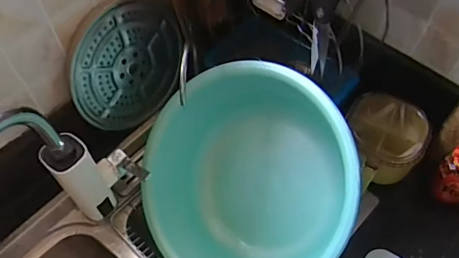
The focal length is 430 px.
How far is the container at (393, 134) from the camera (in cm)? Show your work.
Edges: (383, 93), (383, 185)
Actual size: about 16.5 cm
Size in the image = 185 - 93 = 92 px
Distance from the camera = focal length * actual size / size in the image = 430 * 16.5 / 92 = 77.1 cm
